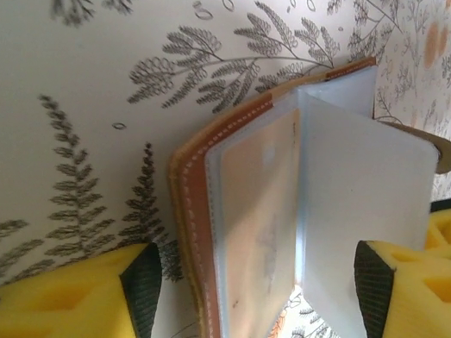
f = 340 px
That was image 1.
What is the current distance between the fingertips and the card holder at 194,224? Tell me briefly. Around 2.1 cm, I'd say.
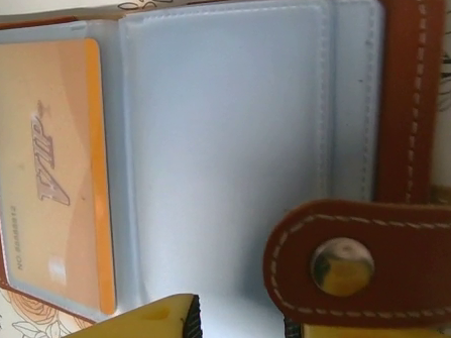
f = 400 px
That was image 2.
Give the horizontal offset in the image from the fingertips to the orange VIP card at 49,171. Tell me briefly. About 6.2 cm left.
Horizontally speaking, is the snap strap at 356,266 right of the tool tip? yep
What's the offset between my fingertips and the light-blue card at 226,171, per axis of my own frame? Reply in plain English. 0.4 cm left, 2.9 cm up and 1.5 cm forward in the gripper frame.
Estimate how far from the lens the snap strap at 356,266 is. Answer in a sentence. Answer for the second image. It's roughly 6.1 cm from the lens.
